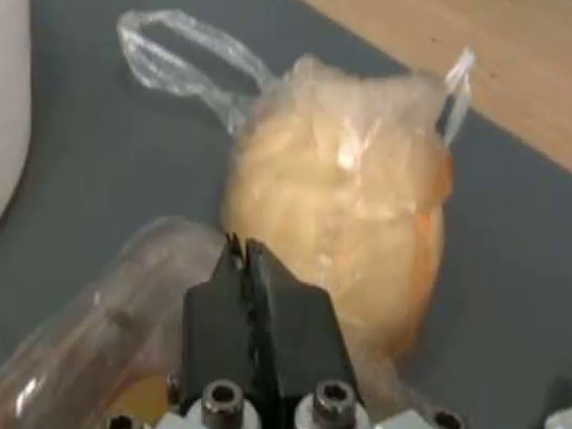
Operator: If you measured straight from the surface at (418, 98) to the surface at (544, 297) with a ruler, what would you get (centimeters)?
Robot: About 10.0 cm.
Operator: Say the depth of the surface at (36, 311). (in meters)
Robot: About 0.172 m.
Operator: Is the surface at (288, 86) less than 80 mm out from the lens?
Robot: No.
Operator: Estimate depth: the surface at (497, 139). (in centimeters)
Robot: About 28.2 cm.
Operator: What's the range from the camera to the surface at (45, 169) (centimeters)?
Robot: About 21.2 cm.
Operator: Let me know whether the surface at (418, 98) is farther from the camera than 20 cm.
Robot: No.
